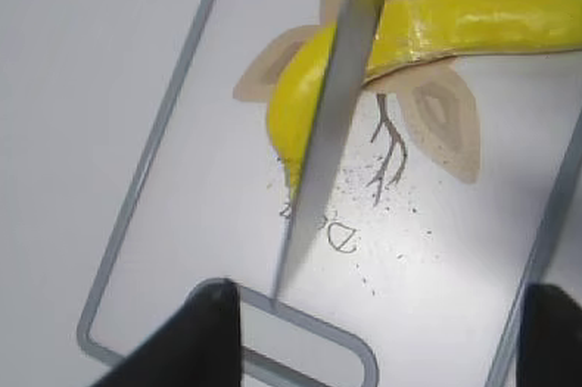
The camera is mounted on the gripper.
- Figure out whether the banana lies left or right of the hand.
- right
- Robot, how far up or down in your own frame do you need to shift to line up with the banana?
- 0.7 cm up
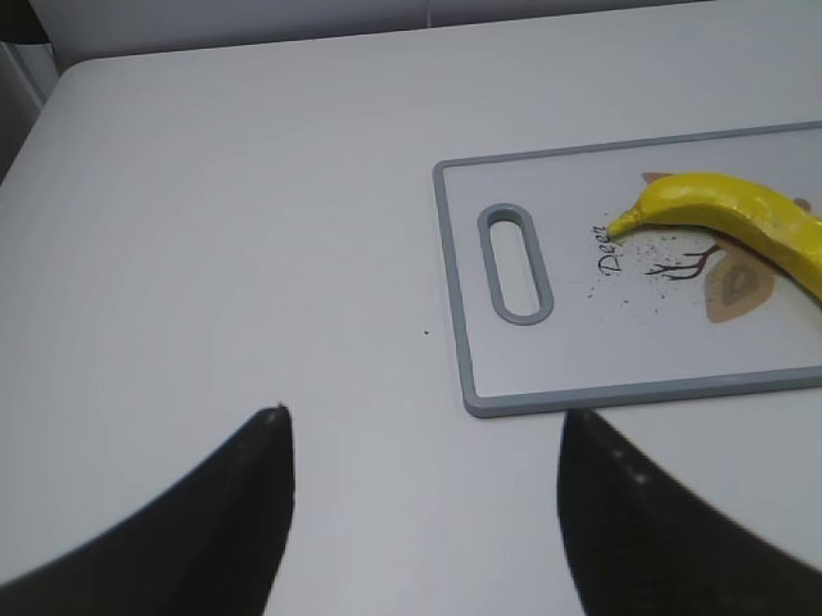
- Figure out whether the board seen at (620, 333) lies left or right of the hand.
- right
